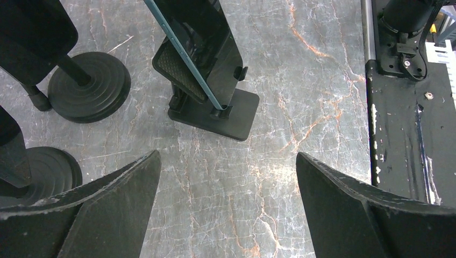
Left or right of the gripper: the phone at (192,20)? The phone at (192,20)? left.
i need the depth for the phone at (192,20)
Round it. Somewhere near 8 in.
